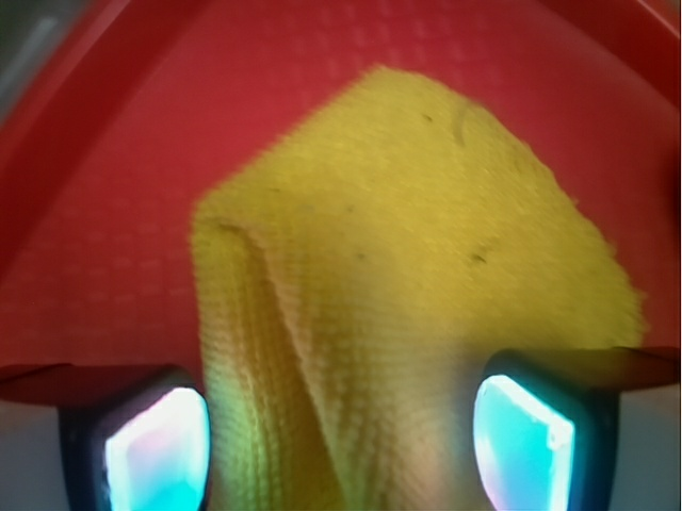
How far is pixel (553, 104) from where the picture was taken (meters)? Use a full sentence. Pixel (553, 104) sits 0.097 meters from the camera.
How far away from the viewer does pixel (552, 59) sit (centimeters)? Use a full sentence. The range from the camera to pixel (552, 59) is 9.8 centimeters.
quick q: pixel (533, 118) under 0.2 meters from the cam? Yes
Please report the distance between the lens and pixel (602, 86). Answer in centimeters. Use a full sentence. The camera sees pixel (602, 86) at a depth of 9.5 centimeters.
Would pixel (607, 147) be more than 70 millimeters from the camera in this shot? Yes
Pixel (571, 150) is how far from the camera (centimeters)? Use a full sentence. From the lens, pixel (571, 150) is about 9.6 centimeters away.
